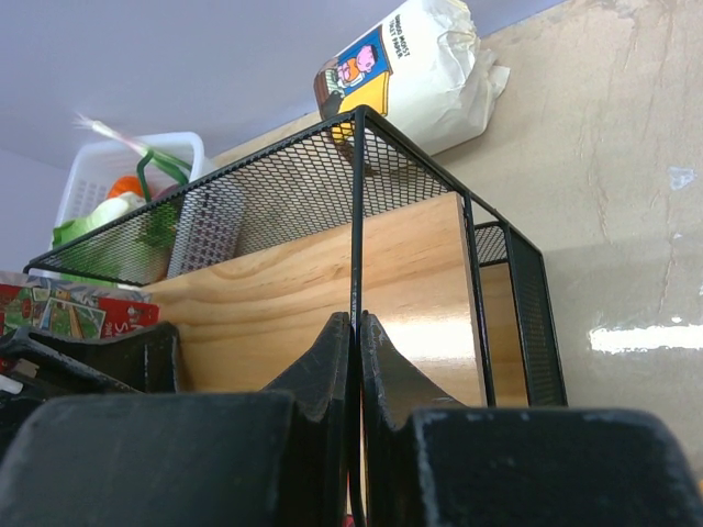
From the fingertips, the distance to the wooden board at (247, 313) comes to one hundred forty-four millimetres.
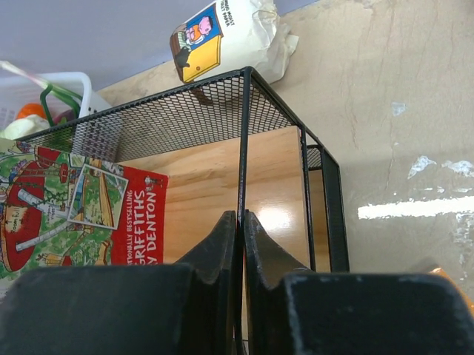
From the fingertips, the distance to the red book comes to one hundred eleven millimetres.
